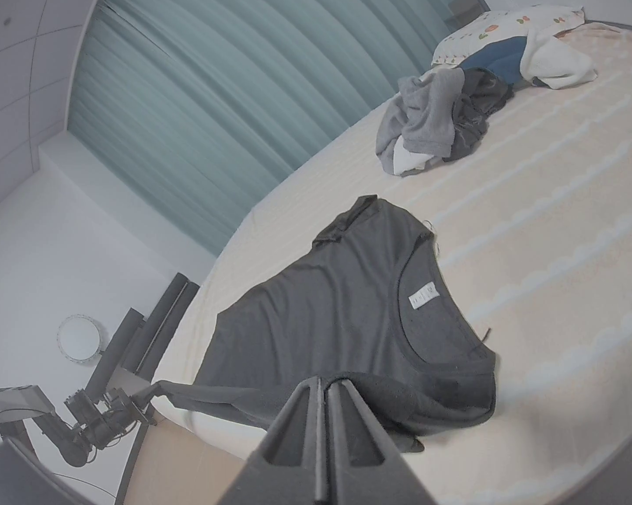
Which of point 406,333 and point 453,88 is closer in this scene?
point 406,333

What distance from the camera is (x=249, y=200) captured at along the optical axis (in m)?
2.099

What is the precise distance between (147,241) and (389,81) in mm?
2769

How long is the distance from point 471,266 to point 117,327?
276.3 cm

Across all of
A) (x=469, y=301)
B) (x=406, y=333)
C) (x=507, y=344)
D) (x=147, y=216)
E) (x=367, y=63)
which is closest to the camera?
(x=507, y=344)

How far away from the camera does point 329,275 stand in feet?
1.258

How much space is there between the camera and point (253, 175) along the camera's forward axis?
1.908 metres

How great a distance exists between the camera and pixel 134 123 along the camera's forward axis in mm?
1649

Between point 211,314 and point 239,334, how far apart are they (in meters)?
0.335

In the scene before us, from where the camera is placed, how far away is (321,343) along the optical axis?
11.64 inches

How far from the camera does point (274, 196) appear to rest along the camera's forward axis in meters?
1.368

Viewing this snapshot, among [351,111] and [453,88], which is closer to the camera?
[453,88]

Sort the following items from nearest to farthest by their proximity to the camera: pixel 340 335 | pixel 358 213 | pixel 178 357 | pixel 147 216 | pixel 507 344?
1. pixel 507 344
2. pixel 340 335
3. pixel 358 213
4. pixel 178 357
5. pixel 147 216

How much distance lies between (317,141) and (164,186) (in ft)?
5.656

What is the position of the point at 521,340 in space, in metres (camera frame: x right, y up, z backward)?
(0.165, -0.069, -0.134)

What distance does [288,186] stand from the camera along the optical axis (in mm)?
1255

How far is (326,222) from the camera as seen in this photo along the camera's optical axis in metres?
0.544

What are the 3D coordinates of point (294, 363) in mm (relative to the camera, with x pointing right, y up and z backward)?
(-32, -161, -306)

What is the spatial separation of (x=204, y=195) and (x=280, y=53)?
4.923 feet

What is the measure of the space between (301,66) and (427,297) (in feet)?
5.460

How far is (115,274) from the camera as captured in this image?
6.250 feet

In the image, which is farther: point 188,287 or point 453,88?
point 188,287

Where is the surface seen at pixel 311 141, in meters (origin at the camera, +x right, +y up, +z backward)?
(-0.037, 0.838, -1.620)
